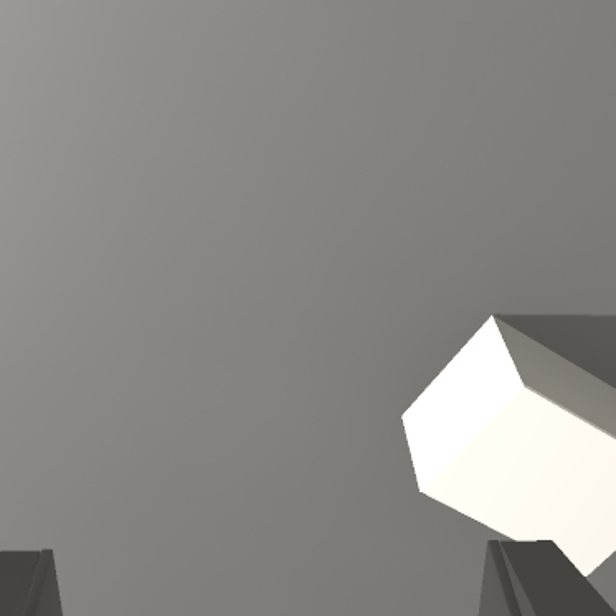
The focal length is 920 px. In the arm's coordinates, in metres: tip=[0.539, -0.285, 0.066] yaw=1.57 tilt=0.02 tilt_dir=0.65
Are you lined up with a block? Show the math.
Block: at (540, 448)
Going straight down, the gripper lands at: (258, 211)
Error right in the image ~ 0.061 m
Error up in the image ~ -0.045 m
Image right, in the arm's axes = (cos(yaw), sin(yaw)) = (cos(1.57), sin(1.57)) = (0.001, 1.000)
Image up, in the arm's axes = (-sin(yaw), cos(yaw)) = (-1.000, 0.001)
Move = error right * image right + error up * image up = 0.061 * (0.001, 1.000) + (-0.045) * (-1.000, 0.001) = (0.045, 0.061) m
Target = tip + move = (0.539, -0.285) + (0.045, 0.061) = (0.584, -0.224) m
Length of the move = sqrt(0.045**2 + 0.061**2) = 0.076 m
Lined up (within 0.02 m)? 0.076 >= 0.02, so no
